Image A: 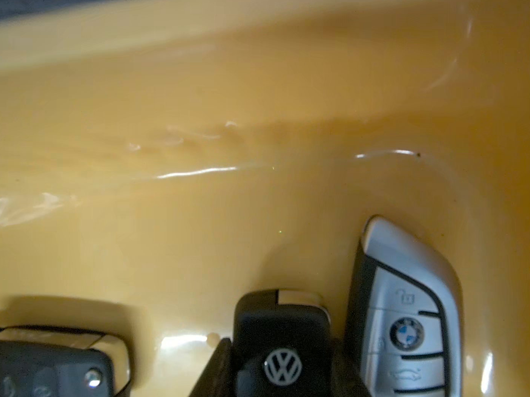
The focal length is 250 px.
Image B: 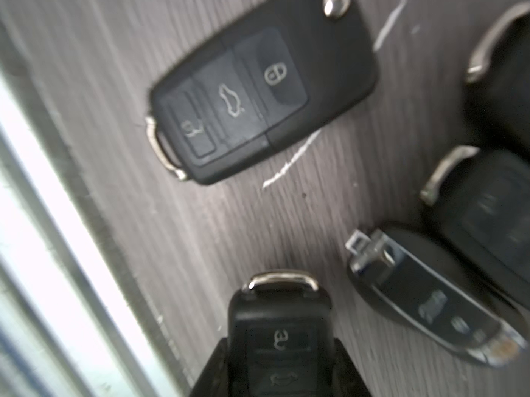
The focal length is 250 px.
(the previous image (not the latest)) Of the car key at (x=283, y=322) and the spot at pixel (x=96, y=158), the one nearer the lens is the car key at (x=283, y=322).
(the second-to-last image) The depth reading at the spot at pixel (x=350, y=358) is 8.4 centimeters.
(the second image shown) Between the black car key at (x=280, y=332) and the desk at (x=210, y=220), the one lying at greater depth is the desk.
